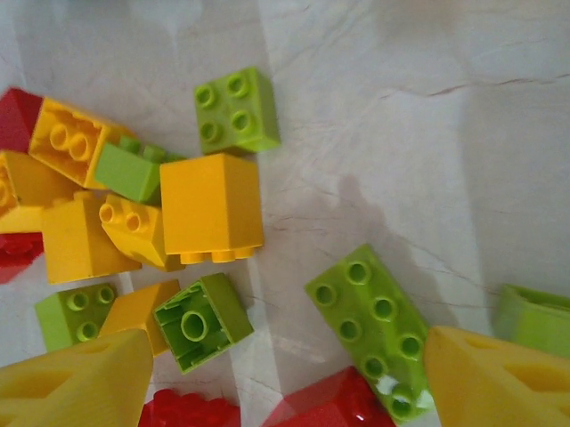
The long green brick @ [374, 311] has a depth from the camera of 13.0cm.
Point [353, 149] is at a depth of 14.8cm.
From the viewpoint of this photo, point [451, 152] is 13.4cm away.
